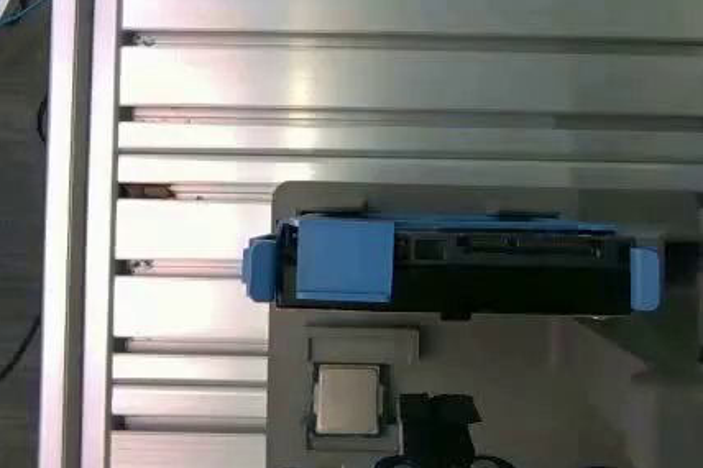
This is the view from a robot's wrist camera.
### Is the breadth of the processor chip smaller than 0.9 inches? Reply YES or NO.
NO

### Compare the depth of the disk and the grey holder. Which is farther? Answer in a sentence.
The grey holder is further away.

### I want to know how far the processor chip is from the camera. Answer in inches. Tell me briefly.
Estimated at 12.5 inches.

